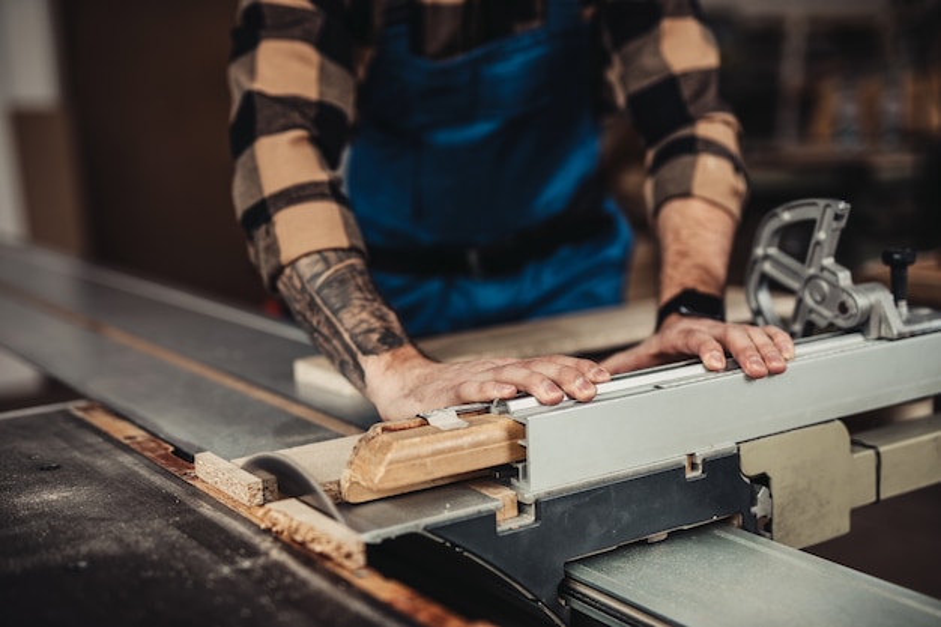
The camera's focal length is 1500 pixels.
Determine whether the wooden block at 427,454 is wider than 7.2 cm. Write 1 for yes and 0 for no.
0
I want to know how far the wooden block at 427,454 is from the camera. Answer in a sentence.
It's about 109.9 cm away.
